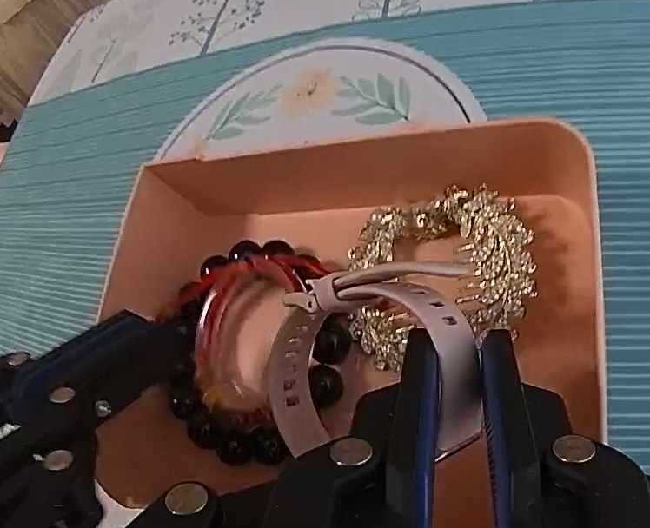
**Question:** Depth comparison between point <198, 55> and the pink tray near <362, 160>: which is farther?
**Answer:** point <198, 55>

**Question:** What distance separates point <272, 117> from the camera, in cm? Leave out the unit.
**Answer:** 26.5

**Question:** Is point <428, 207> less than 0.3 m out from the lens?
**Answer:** Yes

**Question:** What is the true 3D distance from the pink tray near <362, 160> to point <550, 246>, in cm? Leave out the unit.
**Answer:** 7.2

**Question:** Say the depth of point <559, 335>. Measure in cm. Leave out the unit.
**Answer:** 16.0

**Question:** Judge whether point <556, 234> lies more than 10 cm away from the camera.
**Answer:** Yes

